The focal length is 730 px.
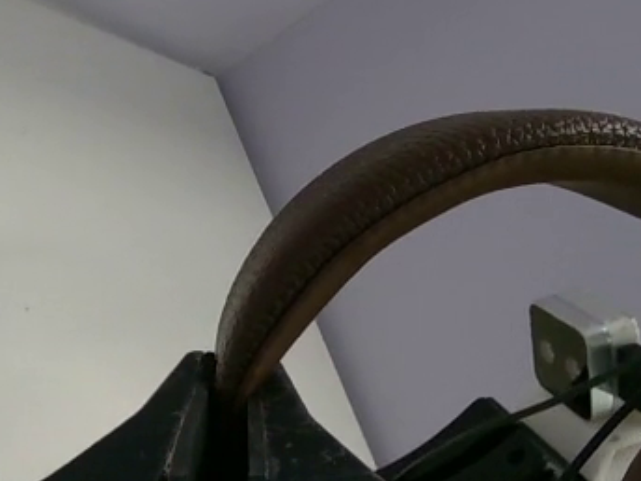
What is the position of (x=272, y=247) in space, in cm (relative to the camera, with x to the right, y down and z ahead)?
(-0.8, 0.1, 11.8)

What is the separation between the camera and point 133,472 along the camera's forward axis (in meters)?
0.08

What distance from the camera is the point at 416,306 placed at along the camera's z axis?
33.41 inches

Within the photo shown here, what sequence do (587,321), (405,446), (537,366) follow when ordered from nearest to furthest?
(587,321)
(537,366)
(405,446)

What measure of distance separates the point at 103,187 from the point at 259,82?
1.217 feet

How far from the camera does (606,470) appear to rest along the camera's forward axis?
284 millimetres

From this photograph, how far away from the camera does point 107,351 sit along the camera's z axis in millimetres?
530

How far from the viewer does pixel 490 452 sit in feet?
0.95

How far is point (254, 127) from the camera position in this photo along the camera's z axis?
3.093ft

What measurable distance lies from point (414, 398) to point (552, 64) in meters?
0.39

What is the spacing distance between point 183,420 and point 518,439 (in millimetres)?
218

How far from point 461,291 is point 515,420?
0.54 m

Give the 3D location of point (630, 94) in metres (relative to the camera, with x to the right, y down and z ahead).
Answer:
(0.311, -0.146, 0.770)

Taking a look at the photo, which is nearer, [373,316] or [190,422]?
[190,422]

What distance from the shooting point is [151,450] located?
0.295 ft

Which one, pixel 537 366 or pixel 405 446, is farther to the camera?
pixel 405 446

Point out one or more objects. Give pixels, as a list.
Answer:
- brown band (442, 176)

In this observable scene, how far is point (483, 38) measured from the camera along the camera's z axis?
83.1 centimetres
